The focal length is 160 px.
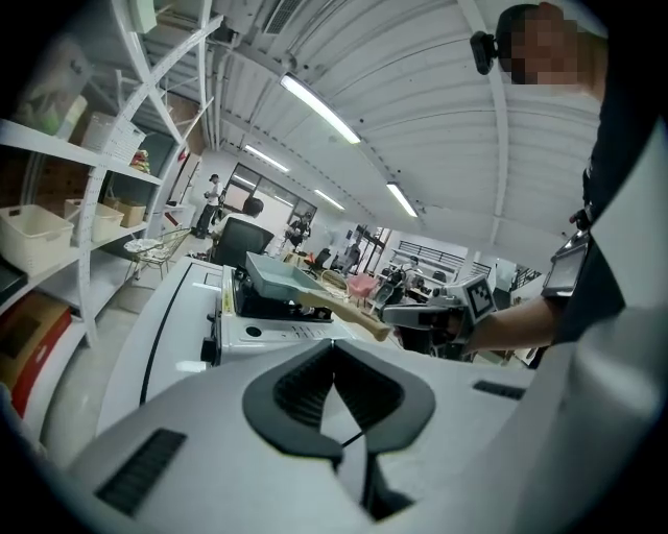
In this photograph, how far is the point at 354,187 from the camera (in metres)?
3.77

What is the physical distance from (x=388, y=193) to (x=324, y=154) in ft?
5.46

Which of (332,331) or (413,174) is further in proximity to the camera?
(413,174)

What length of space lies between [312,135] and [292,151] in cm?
98.7

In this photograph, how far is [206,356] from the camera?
0.16m

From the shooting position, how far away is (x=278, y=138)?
2713mm

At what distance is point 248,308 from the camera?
0.24 m

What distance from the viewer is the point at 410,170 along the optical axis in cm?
226.6

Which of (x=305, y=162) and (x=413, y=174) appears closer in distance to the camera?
(x=413, y=174)

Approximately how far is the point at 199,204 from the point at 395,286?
514.4 centimetres

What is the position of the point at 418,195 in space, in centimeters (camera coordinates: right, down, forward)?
(175.4, -142.1, 284.5)

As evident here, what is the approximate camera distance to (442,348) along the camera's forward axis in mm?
212

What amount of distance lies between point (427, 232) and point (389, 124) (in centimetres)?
314.9

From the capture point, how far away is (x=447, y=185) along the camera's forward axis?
2.10 m

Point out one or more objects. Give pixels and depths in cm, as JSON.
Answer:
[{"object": "pan", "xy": [276, 275], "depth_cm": 44.5}]

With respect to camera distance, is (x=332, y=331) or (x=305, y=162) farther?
(x=305, y=162)

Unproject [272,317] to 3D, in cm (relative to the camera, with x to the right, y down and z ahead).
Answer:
(-10.3, 9.2, 25.6)

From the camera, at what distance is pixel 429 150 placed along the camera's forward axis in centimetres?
167.6
